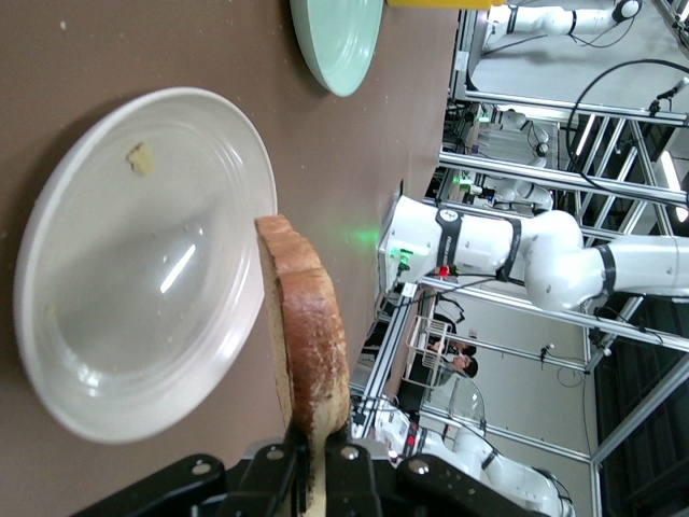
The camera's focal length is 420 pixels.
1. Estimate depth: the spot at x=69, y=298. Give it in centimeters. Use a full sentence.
The range from the camera to the spot at x=69, y=298 is 18.8 cm.
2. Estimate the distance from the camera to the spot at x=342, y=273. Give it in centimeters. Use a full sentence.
The distance from the camera to the spot at x=342, y=273 is 64.1 cm.
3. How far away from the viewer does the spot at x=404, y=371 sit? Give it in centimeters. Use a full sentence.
The depth of the spot at x=404, y=371 is 209.6 cm.
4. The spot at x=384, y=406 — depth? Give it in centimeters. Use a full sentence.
The depth of the spot at x=384, y=406 is 152.2 cm.
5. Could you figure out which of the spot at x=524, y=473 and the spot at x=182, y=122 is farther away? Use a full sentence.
Of the spot at x=524, y=473 and the spot at x=182, y=122, the more distant from the viewpoint is the spot at x=524, y=473.
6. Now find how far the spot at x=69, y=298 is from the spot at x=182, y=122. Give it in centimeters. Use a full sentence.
The direct distance between the spot at x=182, y=122 and the spot at x=69, y=298 works out to 10.7 cm.
